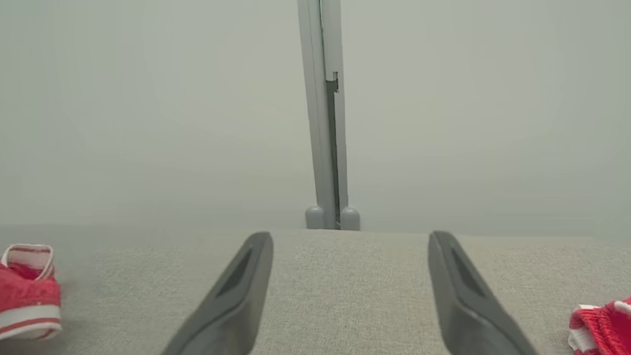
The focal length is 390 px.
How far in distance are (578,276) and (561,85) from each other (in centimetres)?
39.3

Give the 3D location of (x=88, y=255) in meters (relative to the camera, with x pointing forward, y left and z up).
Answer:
(0.448, 0.259, -0.089)

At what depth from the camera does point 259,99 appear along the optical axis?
0.74 m

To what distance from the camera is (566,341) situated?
26.4cm

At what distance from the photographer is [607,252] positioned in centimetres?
38.2

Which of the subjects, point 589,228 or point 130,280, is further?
point 589,228

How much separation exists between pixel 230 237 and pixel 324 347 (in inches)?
8.75

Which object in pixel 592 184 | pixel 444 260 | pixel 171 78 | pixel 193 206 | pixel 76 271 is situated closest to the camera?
pixel 444 260

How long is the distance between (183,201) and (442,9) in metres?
0.64

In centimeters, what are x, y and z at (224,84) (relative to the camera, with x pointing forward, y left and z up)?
(74.5, 16.9, 17.2)

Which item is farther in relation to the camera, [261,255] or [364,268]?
[364,268]

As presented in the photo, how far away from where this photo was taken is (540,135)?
2.123 ft

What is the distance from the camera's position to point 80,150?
2.863 ft

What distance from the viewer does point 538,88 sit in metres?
0.62

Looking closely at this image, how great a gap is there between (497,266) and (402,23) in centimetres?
43.1

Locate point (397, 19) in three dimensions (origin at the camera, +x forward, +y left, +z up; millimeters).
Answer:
(634, -130, 254)

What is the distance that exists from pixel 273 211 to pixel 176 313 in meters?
0.51

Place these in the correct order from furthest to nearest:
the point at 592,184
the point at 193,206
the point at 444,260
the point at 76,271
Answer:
1. the point at 193,206
2. the point at 592,184
3. the point at 76,271
4. the point at 444,260

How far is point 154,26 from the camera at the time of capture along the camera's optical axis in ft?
2.40

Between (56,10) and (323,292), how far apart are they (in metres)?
0.76

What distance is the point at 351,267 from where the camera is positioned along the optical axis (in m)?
0.38

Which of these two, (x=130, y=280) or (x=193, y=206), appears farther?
(x=193, y=206)

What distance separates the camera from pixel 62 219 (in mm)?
966
